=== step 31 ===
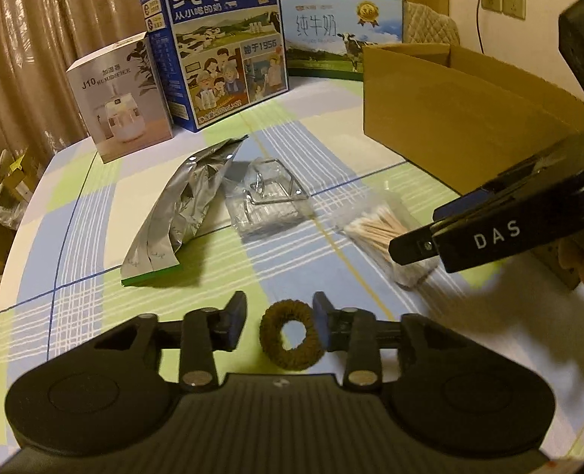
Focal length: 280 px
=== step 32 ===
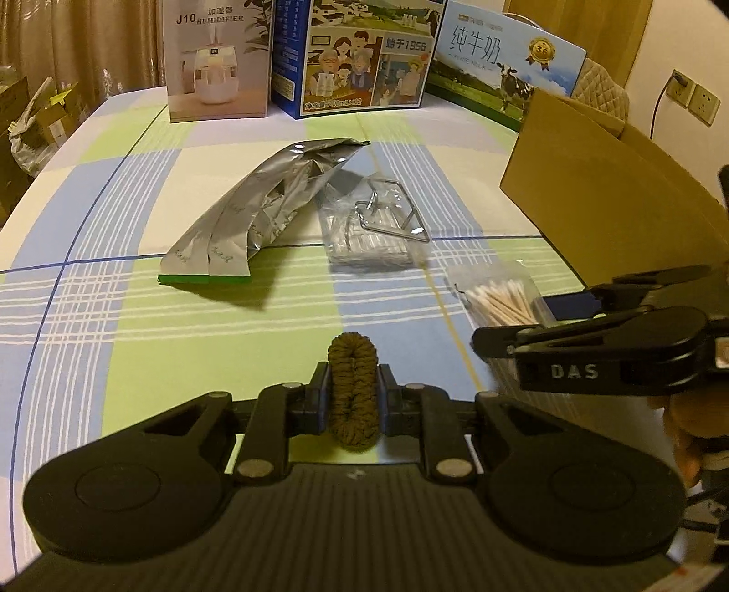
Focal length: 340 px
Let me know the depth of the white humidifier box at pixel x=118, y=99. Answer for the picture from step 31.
Approx. 336 mm

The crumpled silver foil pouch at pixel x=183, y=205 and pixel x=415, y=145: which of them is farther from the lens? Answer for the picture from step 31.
Pixel x=415, y=145

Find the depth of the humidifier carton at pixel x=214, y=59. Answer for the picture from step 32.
Approx. 316 mm

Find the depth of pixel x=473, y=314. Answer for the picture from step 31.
Approx. 180 mm

